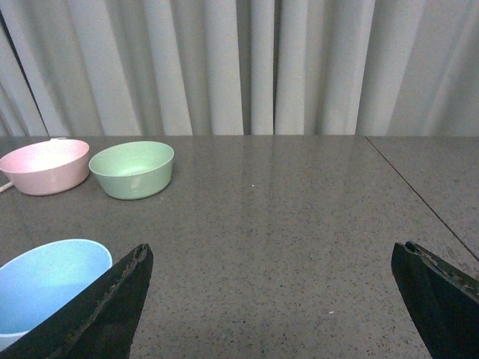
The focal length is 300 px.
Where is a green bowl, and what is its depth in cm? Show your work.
Position in the image: (142, 177)
Endpoints: (91, 170), (171, 170)
Size in the image = 171 - 91 = 80 px
Real size ≈ 10.7 cm
Distance from the camera = focal length * real size / size in the image = 300 * 10.7 / 80 = 40.1 cm
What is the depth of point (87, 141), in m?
0.62
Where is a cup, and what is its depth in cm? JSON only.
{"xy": [47, 276], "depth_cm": 21.8}
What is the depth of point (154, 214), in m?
0.38
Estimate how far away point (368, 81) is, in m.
0.59
